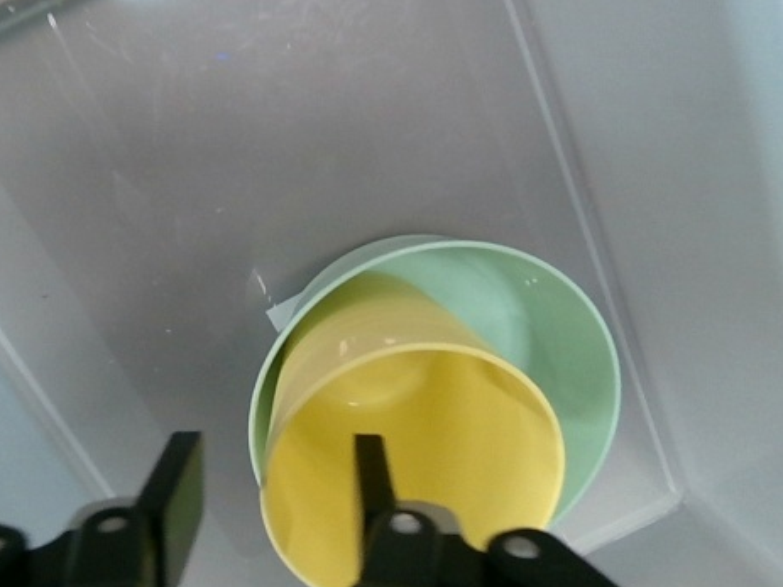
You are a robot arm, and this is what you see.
how far r the fingers from the yellow cup
Use millimeters.
Answer:
About 78 millimeters
